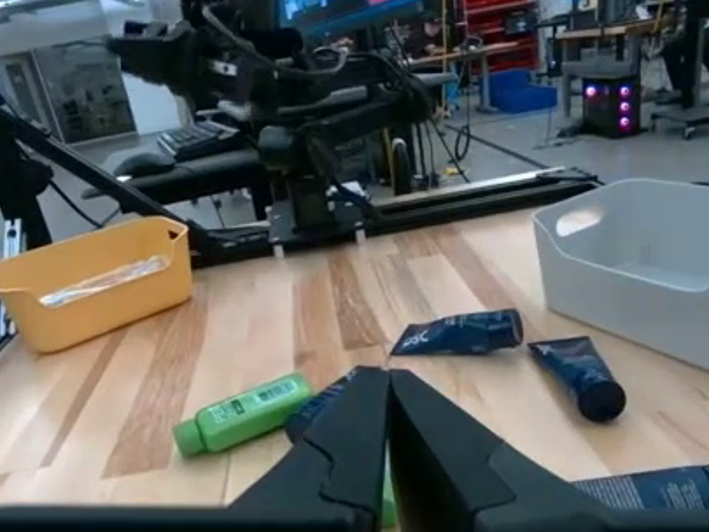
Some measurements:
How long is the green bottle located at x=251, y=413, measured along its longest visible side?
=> It comes to about 99 millimeters.
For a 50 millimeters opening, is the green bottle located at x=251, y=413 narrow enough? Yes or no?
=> yes
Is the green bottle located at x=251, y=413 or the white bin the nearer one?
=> Should be the green bottle.
